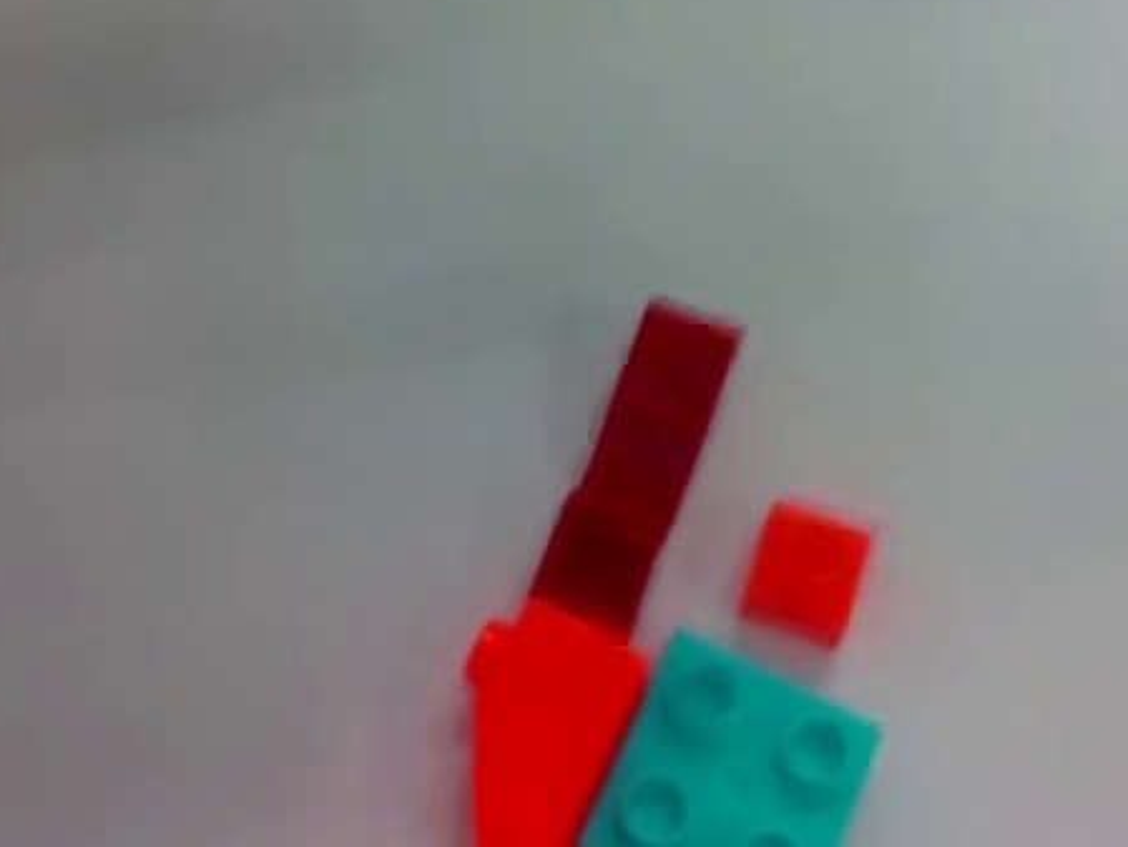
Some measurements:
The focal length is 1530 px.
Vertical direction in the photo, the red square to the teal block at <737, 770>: down.
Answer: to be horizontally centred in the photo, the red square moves left.
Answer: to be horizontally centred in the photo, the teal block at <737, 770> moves left.
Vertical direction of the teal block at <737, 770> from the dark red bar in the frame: down
